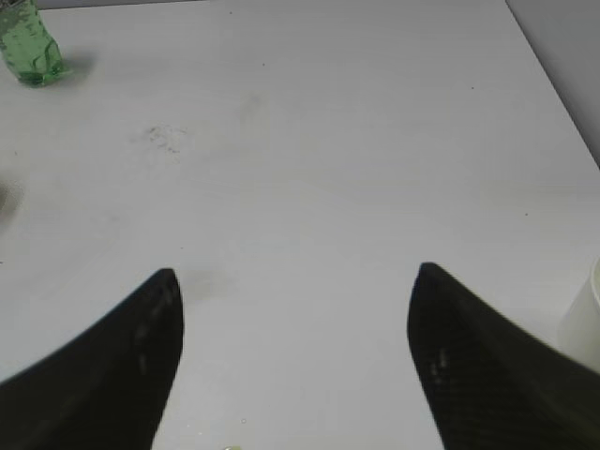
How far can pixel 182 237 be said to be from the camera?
403 millimetres

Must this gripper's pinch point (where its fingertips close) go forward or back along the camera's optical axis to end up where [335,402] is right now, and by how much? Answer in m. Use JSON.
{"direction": "forward", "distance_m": 0.196}

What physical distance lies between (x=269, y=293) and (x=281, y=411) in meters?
0.088

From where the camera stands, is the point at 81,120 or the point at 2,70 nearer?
the point at 81,120

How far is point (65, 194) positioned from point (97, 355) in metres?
0.408

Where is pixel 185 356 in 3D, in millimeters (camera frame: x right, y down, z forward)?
(-86, 109, 340)

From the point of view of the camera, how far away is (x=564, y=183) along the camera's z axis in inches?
16.63

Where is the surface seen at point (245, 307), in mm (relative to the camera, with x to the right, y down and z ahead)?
(-45, 78, 362)

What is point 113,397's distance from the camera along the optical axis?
7.6cm

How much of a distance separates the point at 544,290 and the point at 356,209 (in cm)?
16.2

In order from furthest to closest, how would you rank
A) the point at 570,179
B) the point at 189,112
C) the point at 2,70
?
the point at 2,70 > the point at 189,112 > the point at 570,179

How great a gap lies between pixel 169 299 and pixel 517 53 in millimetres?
551

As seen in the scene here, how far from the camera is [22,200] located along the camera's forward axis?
0.435 metres

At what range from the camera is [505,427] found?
7.5 centimetres

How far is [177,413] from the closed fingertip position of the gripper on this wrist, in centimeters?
24.2

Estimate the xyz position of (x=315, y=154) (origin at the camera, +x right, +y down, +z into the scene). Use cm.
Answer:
(1.3, -5.3, 45.6)

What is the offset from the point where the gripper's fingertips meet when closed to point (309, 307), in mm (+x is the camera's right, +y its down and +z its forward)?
(7, 53, 238)

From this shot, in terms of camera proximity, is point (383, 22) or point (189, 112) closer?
point (189, 112)

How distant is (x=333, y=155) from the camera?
45.5 cm

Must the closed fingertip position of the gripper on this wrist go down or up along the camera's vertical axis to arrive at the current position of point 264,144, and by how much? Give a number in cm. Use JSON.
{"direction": "up", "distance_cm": 9.0}

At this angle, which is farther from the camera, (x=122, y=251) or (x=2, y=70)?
(x=2, y=70)

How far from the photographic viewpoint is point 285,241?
396 millimetres

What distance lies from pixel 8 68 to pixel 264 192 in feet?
1.240

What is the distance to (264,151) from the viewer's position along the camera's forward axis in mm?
462

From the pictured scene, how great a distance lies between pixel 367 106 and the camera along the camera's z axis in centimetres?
49.5

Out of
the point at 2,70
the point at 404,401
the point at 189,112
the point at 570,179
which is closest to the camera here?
the point at 404,401
